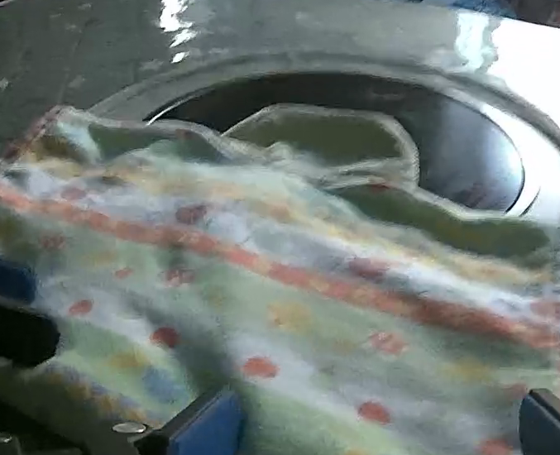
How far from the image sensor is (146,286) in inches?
8.50

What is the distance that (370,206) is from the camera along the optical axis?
26.5 centimetres

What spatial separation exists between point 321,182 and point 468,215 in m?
0.073

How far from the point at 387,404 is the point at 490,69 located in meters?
0.351

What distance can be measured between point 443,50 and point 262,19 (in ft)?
0.595

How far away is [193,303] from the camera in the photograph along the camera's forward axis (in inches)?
8.07

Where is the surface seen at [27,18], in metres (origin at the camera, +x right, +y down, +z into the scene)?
(-0.300, -0.240, 0.643)

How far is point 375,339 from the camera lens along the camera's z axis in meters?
0.191

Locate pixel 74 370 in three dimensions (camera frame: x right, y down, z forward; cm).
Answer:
(-6.5, 4.3, 18.1)

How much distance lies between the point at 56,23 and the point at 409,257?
533mm

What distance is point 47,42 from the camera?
549mm

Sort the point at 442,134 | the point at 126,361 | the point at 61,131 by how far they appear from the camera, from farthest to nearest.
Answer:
1. the point at 442,134
2. the point at 61,131
3. the point at 126,361

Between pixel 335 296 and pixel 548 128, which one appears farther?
pixel 548 128

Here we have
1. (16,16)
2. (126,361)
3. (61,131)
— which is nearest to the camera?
(126,361)

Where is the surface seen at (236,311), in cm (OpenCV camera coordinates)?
(-1.4, 2.7, 19.9)

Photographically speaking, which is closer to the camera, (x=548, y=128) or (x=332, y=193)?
(x=332, y=193)

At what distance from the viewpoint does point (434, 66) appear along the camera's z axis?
45.0cm

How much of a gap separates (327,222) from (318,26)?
339mm

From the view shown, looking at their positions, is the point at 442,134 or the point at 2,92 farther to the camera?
the point at 2,92

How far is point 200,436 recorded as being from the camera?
111mm

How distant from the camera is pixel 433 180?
0.312m

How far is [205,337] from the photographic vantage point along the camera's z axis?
19.0cm

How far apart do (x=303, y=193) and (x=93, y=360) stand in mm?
125
